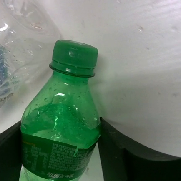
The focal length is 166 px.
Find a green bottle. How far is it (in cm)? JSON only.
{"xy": [59, 137], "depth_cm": 10.5}
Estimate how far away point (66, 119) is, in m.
0.11
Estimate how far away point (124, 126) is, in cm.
14.0
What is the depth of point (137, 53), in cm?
11.9
